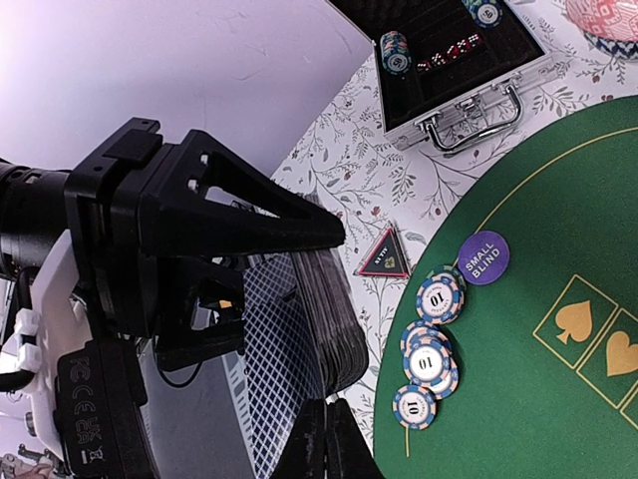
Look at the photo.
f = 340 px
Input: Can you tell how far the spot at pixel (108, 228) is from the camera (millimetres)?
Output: 96 millimetres from the camera.
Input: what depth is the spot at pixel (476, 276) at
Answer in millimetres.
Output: Roughly 258 millimetres from the viewpoint.
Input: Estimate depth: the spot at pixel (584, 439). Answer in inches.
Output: Depth: 5.9 inches.
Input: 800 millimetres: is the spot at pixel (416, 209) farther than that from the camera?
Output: No
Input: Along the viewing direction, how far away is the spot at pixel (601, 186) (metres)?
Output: 0.203 metres or so.
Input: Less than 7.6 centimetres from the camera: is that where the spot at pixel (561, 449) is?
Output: No
